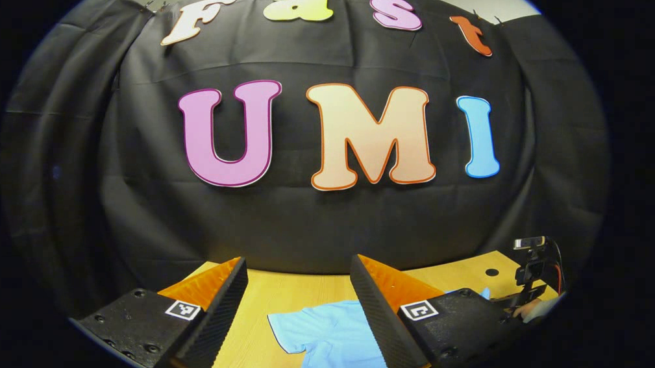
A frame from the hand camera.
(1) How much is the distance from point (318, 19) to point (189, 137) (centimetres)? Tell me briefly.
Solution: The actual distance between point (318, 19) and point (189, 137) is close to 60.4 cm.
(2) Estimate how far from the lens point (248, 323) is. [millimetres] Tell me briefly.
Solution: From the lens, point (248, 323) is about 340 mm away.
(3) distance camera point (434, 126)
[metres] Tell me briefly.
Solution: Point (434, 126) has a depth from the camera of 0.493 m.
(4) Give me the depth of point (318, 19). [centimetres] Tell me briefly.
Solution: Point (318, 19) lies at roughly 47.7 cm from the camera.
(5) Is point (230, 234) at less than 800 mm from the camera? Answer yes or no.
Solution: Yes
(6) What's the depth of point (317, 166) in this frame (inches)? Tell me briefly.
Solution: In camera coordinates, point (317, 166) has a depth of 20.0 in.
